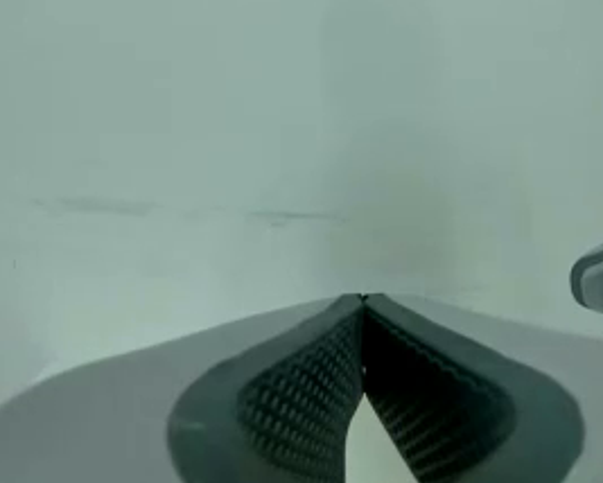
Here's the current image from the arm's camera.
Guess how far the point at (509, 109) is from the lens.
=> about 57.7 cm
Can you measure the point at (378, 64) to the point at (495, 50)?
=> about 27.5 cm
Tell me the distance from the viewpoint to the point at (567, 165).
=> about 62.8 cm
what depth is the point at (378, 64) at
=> about 52.5 cm
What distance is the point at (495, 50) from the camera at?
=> about 54.4 cm
